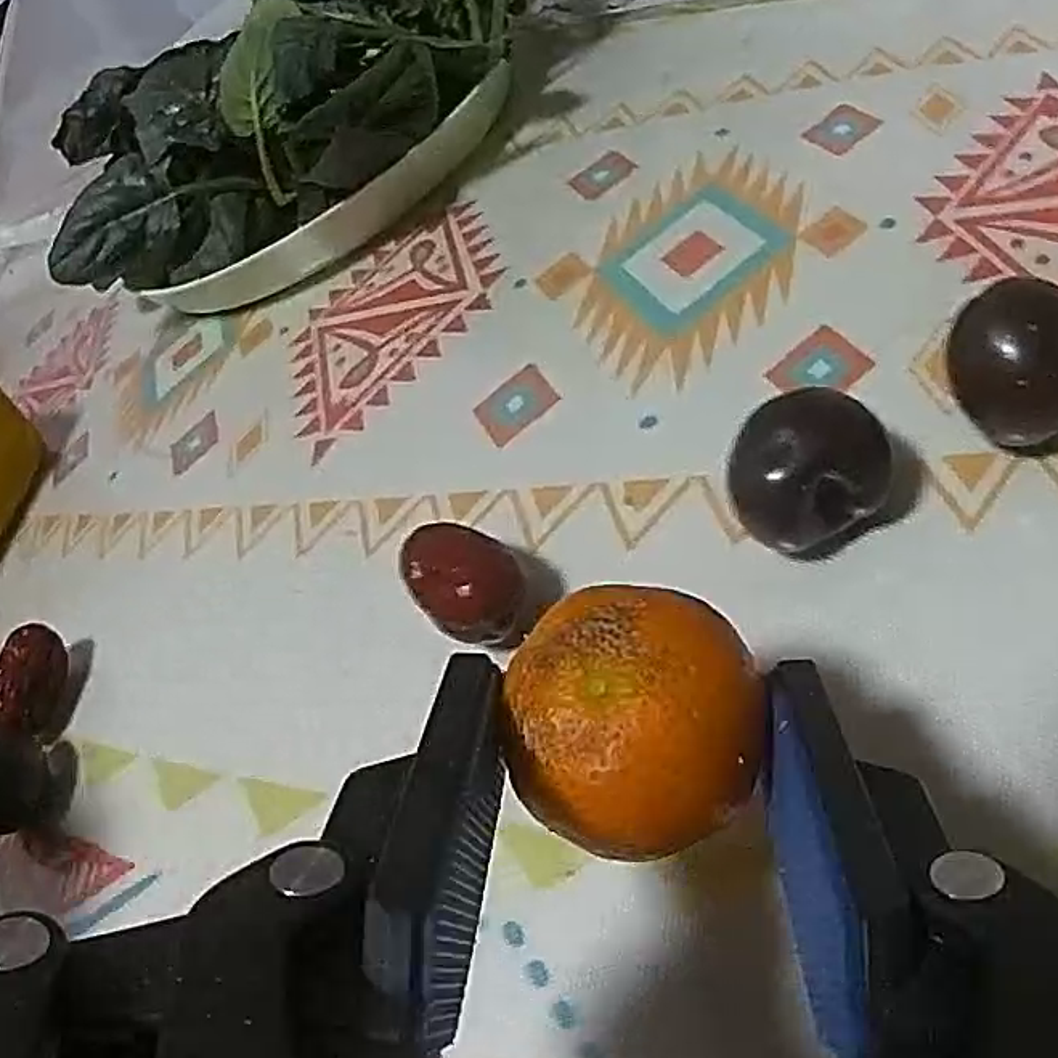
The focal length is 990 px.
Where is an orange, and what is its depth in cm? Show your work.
Position in the image: (631, 694)
Edges: (634, 586), (634, 858)
Size in the image = 858 - 586 = 272 px
Actual size ~ 3.2 cm
Depth = focal length * actual size / size in the image = 990 * 3.2 / 272 = 11.6 cm
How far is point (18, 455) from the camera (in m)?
0.297
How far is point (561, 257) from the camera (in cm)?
26.0
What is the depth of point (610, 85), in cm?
32.0
